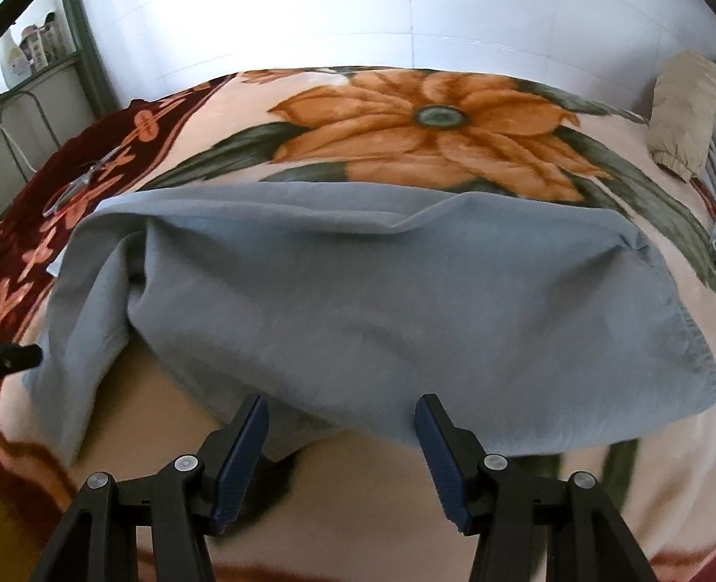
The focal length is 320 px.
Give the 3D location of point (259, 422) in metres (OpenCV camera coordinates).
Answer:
(-0.034, 0.045, 0.100)

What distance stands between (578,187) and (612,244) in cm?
14.2

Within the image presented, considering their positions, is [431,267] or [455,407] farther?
[431,267]

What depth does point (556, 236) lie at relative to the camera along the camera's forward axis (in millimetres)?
171

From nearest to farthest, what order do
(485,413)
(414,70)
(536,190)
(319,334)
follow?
1. (485,413)
2. (319,334)
3. (536,190)
4. (414,70)

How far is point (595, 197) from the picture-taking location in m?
0.254

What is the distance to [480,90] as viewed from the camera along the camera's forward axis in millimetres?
428

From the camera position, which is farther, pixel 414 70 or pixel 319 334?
pixel 414 70

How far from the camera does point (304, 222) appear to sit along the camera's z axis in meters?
0.185

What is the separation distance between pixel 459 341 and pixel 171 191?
320 mm

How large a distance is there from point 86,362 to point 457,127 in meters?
0.467

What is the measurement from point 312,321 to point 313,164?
20.8 centimetres

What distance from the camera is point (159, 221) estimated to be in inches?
7.38

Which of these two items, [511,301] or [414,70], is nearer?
[511,301]

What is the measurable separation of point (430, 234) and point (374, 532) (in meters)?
0.162

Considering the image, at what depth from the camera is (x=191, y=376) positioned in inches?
5.90

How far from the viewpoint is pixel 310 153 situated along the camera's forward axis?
13.76 inches

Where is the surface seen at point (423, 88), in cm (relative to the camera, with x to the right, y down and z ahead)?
(11.1, -33.7, 44.3)

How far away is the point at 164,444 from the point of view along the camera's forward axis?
14.2 centimetres

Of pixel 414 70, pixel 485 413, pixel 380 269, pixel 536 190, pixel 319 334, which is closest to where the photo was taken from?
pixel 485 413

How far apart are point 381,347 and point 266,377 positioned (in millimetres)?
57

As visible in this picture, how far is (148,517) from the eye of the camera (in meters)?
0.054

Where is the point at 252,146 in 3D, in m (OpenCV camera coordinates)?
(-0.140, -0.198, 0.384)
